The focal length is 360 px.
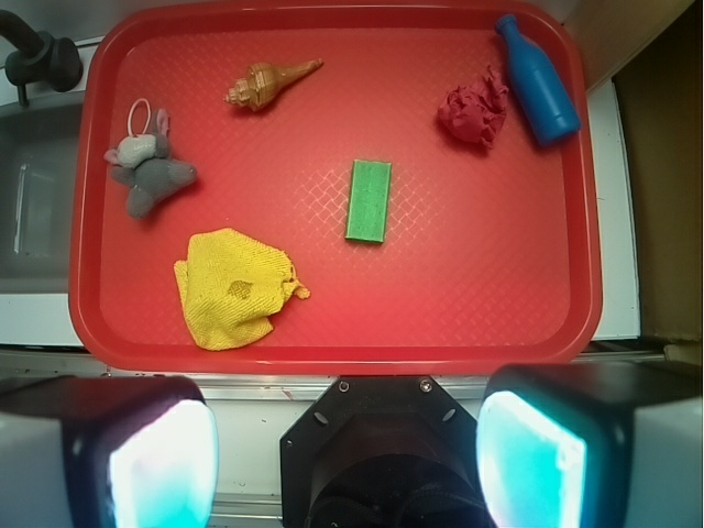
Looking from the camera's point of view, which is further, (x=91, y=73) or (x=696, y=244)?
(x=91, y=73)

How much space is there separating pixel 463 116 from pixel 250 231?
0.602 ft

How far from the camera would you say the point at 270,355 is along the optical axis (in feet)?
0.887

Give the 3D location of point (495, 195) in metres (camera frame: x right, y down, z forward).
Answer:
(0.129, -0.059, 0.287)

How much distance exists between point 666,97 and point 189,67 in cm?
38.8

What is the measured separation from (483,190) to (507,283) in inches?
2.98

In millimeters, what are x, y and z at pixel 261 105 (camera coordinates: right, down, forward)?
(-58, -131, 286)

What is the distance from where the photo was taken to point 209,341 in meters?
0.256

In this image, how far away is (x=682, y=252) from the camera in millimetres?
247

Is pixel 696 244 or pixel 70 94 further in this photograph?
pixel 70 94

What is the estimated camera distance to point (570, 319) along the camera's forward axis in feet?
0.902

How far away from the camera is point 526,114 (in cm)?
28.7

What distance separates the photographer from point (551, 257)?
28.2cm

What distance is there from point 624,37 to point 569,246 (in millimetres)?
163

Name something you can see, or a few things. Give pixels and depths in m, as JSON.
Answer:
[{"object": "tray", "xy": [331, 355], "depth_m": 0.271}, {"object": "shell", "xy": [270, 83], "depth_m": 0.282}]

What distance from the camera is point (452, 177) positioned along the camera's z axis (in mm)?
288

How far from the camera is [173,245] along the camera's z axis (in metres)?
0.290
